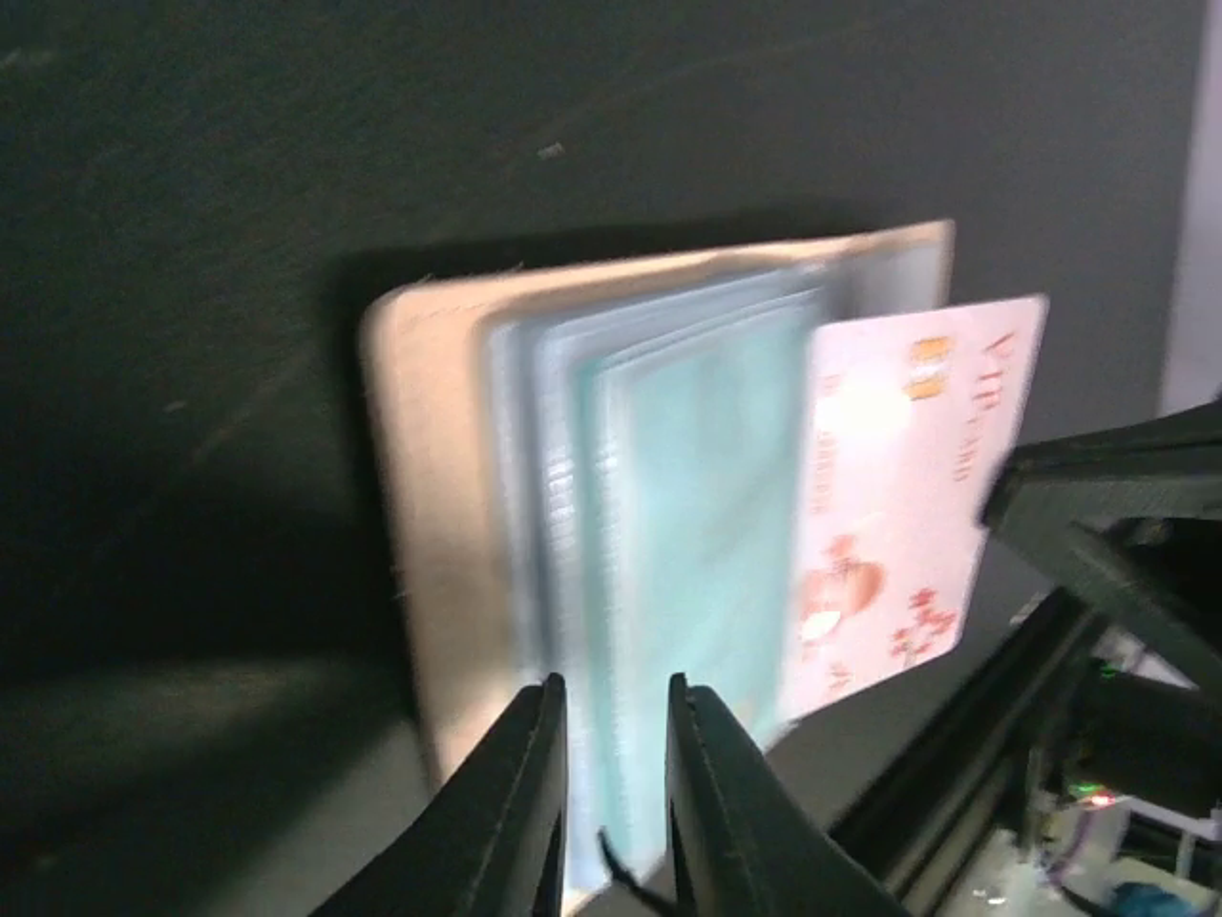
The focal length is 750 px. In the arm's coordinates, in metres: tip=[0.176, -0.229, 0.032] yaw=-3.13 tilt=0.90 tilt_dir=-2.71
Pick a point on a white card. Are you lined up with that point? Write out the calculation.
White card: at (919, 396)
Going straight down, the gripper lands at: (537, 689)
Error right in the picture ~ 0.073 m
Error up in the picture ~ 0.040 m
Picture right, in the arm's axes = (cos(yaw), sin(yaw)) = (cos(-3.13), sin(-3.13)) = (-1.000, -0.012)
Picture up, in the arm's axes = (-sin(yaw), cos(yaw)) = (0.012, -1.000)
Move = error right * picture right + error up * picture up = 0.073 * (-1.000, -0.012) + 0.040 * (0.012, -1.000) = (-0.073, -0.041) m
New position = tip + move = (0.176, -0.229) + (-0.073, -0.041) = (0.103, -0.270) m
Distance to move = sqrt((-0.073)**2 + (-0.041)**2) = 0.084 m
Lined up (within 0.02 m)? 0.084 >= 0.02, so no
